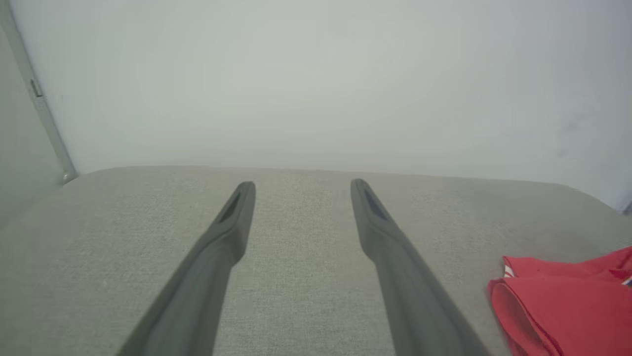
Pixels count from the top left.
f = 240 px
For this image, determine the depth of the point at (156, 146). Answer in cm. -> 62.1 centimeters
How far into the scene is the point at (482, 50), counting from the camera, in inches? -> 21.8 inches
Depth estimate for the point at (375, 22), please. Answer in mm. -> 512 millimeters
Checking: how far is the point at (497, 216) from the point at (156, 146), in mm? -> 758 millimeters
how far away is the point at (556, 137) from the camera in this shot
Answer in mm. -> 682 millimeters
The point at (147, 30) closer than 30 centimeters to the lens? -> no
